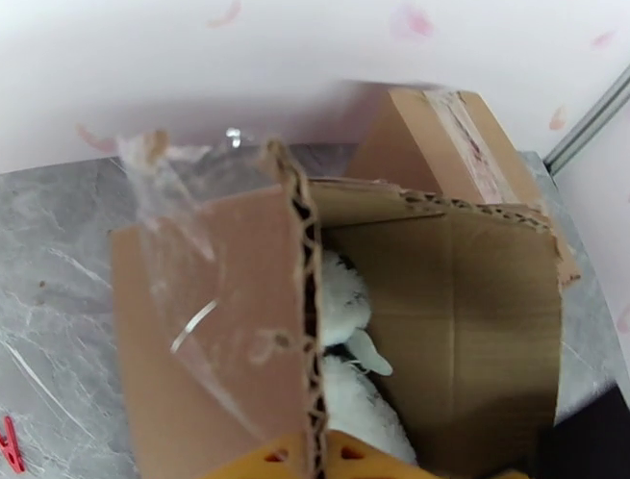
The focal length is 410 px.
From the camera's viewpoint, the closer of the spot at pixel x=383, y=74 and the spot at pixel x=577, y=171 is the spot at pixel x=383, y=74.
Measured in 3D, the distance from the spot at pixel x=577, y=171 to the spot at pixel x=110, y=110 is 79.4 cm.
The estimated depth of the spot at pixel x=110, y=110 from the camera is 37.4 cm.
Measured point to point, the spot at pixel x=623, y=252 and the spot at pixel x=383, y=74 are 55.9 cm apart.
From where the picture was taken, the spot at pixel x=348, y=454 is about 7.6 cm away.
